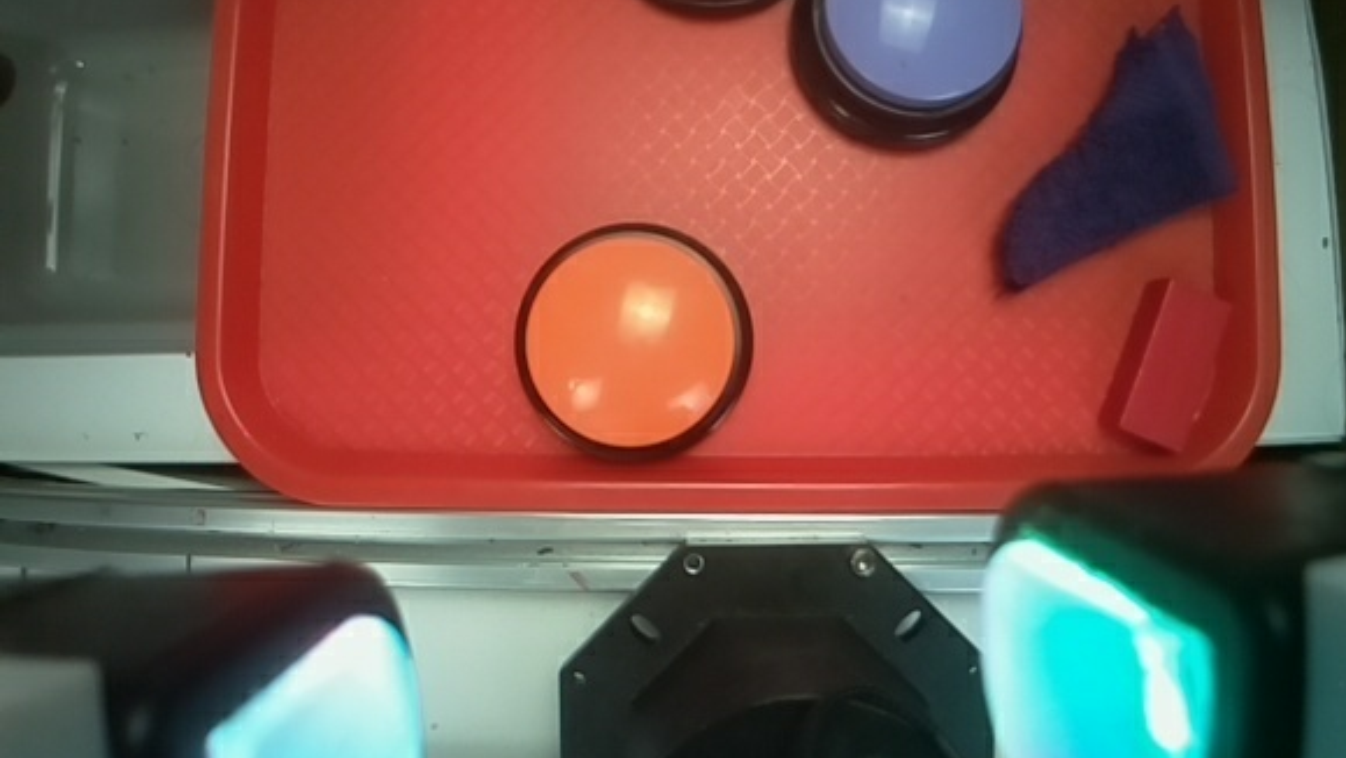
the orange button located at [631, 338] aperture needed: 78 mm.
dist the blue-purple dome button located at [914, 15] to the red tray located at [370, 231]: 218 mm.
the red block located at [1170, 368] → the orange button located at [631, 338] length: 204 mm.
